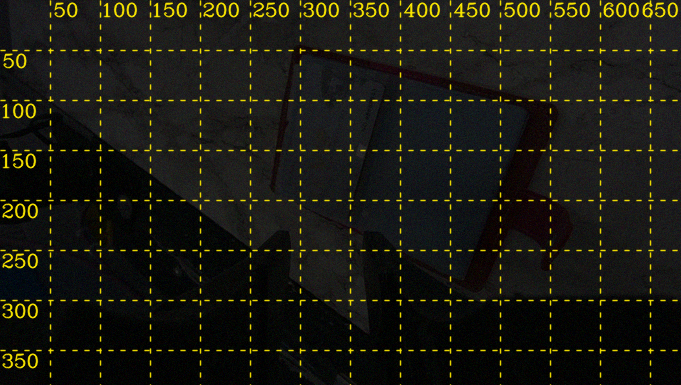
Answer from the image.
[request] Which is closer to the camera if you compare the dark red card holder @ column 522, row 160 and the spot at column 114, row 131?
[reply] The dark red card holder @ column 522, row 160, it seems.
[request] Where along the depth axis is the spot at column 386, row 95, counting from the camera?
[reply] Looks like 19.1 cm.
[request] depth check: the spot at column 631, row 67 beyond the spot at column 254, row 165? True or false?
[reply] False
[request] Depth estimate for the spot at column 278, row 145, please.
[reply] Depth: 25.4 cm.
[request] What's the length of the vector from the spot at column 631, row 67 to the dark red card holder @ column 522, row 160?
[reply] The distance is about 5.4 cm.
